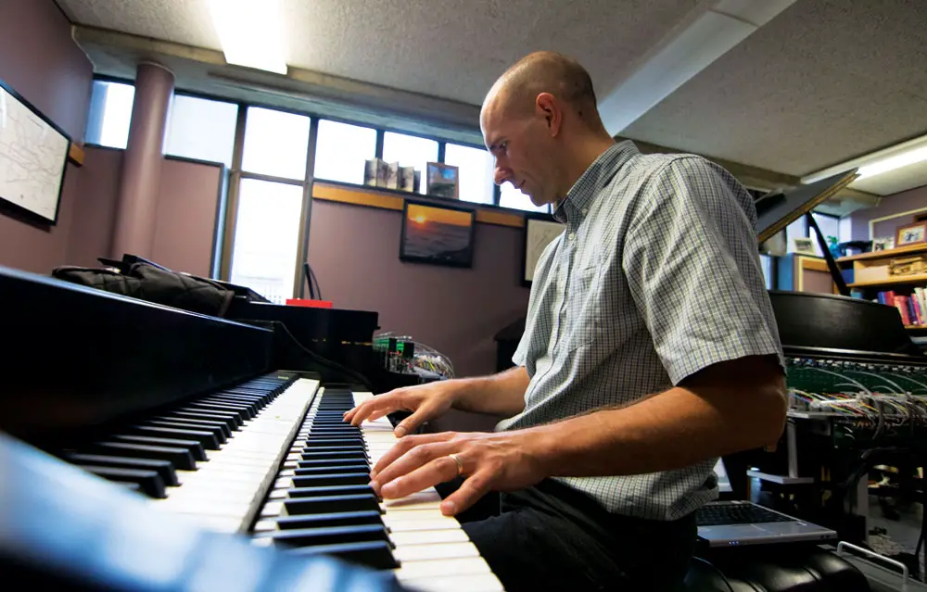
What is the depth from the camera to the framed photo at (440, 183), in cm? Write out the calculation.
Opposite edges: (442, 163), (442, 197)
Physical span across the view ≈ 28.8 cm
Span in pixels = 197 - 163 = 34 px
Focal length ≈ 460 px
Depth = focal length * physical span / span in pixels = 460 * 28.8 / 34 = 389.6 cm
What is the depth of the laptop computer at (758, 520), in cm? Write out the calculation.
Opposite edges: (698, 540), (836, 532)
Physical span across the view ≈ 35.9 cm
Span in pixels = sqrt((836 - 698)^2 + (540 - 532)^2) = 138 px
Depth = focal length * physical span / span in pixels = 460 * 35.9 / 138 = 119.7 cm
